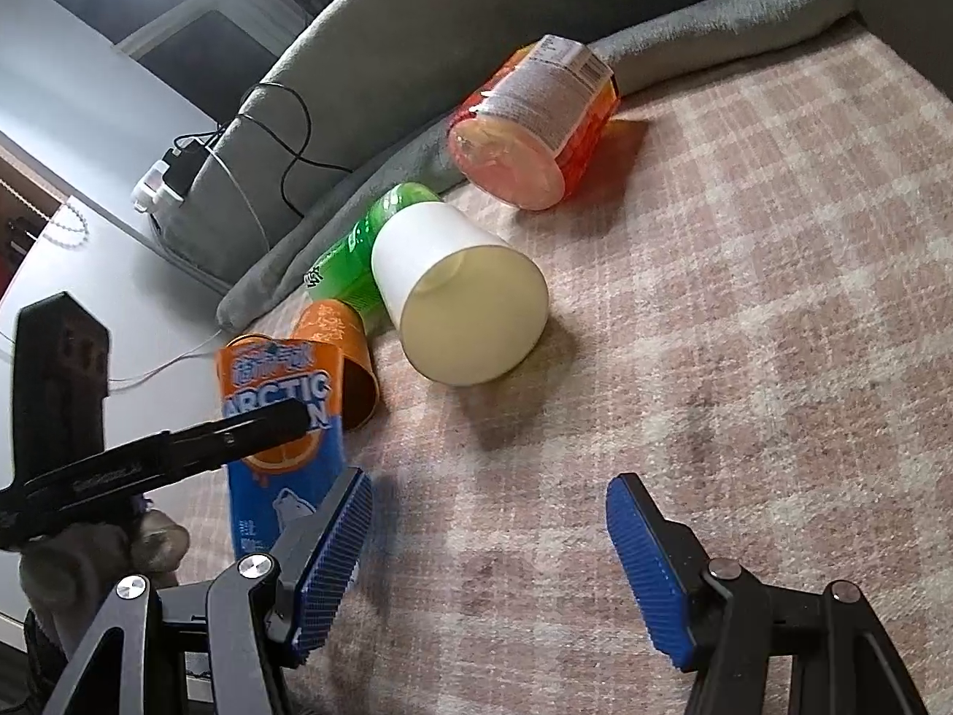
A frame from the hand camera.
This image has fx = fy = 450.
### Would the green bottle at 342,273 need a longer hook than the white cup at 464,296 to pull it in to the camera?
yes

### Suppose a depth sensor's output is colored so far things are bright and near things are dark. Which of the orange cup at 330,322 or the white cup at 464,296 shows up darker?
the white cup

